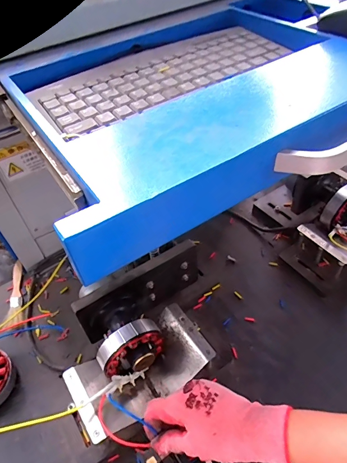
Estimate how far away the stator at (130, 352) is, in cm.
44.7
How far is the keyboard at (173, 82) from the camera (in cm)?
38.8
